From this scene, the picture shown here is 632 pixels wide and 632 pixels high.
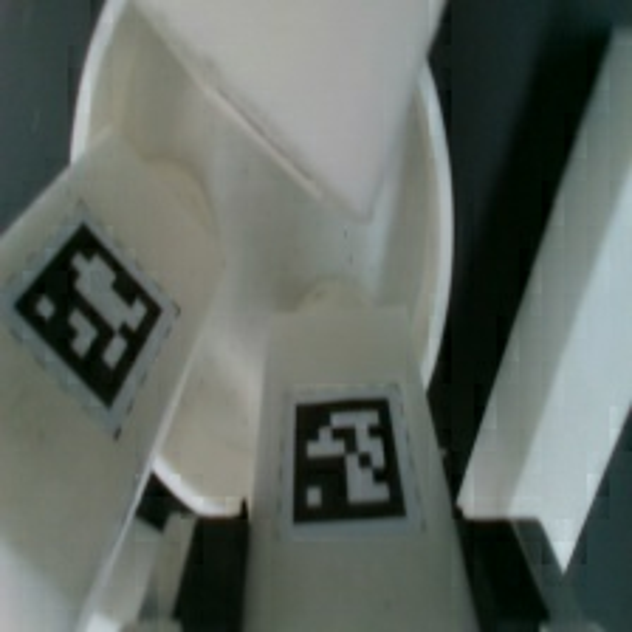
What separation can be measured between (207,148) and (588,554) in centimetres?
16.2

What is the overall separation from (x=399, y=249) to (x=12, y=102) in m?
0.131

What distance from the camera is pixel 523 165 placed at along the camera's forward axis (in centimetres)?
14.0

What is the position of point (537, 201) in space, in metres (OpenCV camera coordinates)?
(0.069, -0.020, 0.143)

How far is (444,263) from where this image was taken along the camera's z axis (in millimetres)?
142

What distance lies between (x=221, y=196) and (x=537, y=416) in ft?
0.352

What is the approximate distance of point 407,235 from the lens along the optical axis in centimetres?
14.8

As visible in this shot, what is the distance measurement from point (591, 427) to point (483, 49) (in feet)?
0.224

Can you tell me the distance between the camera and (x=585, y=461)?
0.128 meters

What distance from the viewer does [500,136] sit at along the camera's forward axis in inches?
5.42

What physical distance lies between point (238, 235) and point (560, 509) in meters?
0.113

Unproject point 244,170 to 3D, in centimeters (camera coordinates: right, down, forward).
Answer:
(-2.6, -2.7, 15.1)

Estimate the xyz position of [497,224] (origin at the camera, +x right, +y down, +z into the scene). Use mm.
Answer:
(57, -16, 144)

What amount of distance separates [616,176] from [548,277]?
25 mm

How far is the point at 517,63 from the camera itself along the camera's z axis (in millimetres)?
133

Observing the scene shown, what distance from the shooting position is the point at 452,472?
0.544 ft

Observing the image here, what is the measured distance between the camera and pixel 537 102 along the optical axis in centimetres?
13.5

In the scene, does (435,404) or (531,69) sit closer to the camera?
(531,69)

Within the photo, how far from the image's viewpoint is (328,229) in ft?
0.495

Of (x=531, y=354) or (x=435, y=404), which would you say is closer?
(x=531, y=354)
